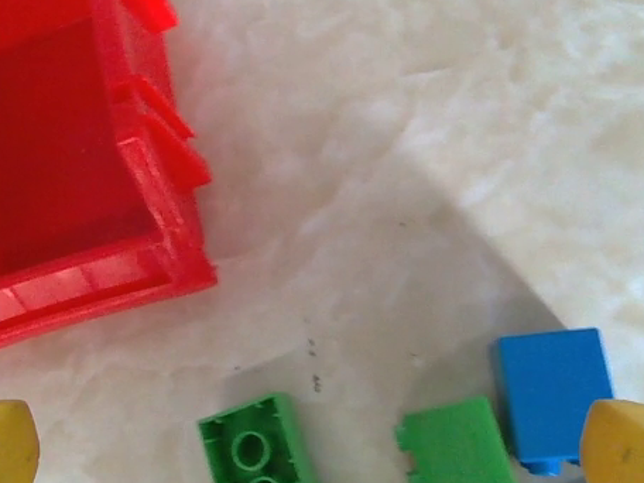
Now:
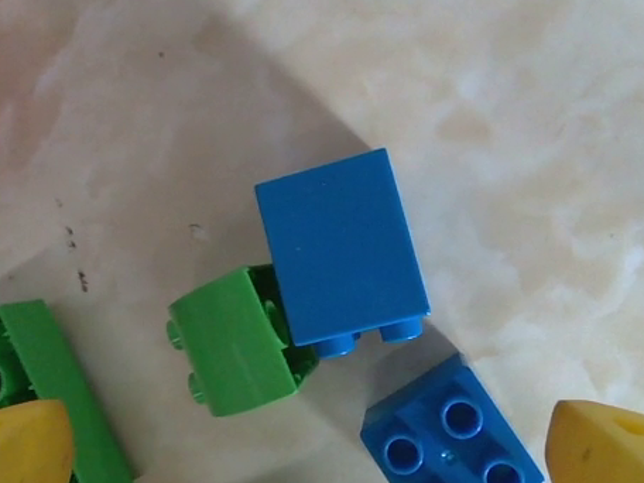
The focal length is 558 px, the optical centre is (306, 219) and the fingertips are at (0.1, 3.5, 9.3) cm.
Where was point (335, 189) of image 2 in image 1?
[560, 351]
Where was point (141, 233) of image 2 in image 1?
[369, 354]
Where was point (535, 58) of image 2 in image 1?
out of view
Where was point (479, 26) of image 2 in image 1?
out of view
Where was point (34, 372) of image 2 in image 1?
[294, 449]
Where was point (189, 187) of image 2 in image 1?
[412, 324]
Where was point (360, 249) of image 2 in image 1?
[577, 397]
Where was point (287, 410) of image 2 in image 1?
out of view
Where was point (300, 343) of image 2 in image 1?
[524, 460]
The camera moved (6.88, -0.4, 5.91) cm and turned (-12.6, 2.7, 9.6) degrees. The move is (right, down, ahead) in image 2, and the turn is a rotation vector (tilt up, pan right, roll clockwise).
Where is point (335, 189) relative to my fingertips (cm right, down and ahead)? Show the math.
In image 1: (560, 351)
Lens distortion: small
With the camera's turn undone = (560, 351) rotated by (12.6, -2.7, -9.6) degrees = (532, 185)
Disparity in x = 532 − 335 = 197 px
Pixels from centre = 532 − 306 = 226 px
Depth = (focal length × move right − pixels from centre × move ahead) ÷ disparity = (558 × 6.88 − 226 × 5.91) ÷ 197 = (3839.04 − 1335.66) ÷ 197 = 2503.38 ÷ 197 = 12.7 cm
Right of the camera = (x − centre x) × depth ÷ focal length = (335 − 306) × 12.7 ÷ 558 = 0.7 cm
Down from the camera = (y − centre y) × depth ÷ focal length = (189 − 219) × 12.7 ÷ 558 = -0.7 cm
Offset = (right, down, depth) − fingertips = (0.7, -0.7, 12.7) − (0.1, 3.5, 9.3) = (0.6, -4.2, 3.4) cm
If I closed now, would that point be between the fingertips? no
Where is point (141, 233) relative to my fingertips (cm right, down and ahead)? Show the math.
In image 1: (369, 354)
Lens distortion: small
With the camera's turn undone = (369, 354) rotated by (12.6, -2.7, -9.6) degrees = (352, 219)
Disparity in x = 352 − 141 = 211 px
Pixels from centre = 352 − 306 = 46 px
Depth = (focal length × move right − pixels from centre × move ahead) ÷ disparity = (558 × 6.88 − 46 × 5.91) ÷ 211 = (3839.04 − 271.86) ÷ 211 = 3567.18 ÷ 211 = 16.9 cm
Right of the camera = (x − centre x) × depth ÷ focal length = (141 − 306) × 16.9 ÷ 558 = -5.0 cm
Down from the camera = (y − centre y) × depth ÷ focal length = (233 − 219) × 16.9 ÷ 558 = 0.4 cm
Offset = (right, down, depth) − fingertips = (-5.0, 0.4, 16.9) − (0.1, 3.5, 9.3) = (-5.1, -3.1, 7.6) cm
If I closed now, would that point be between the fingertips? no
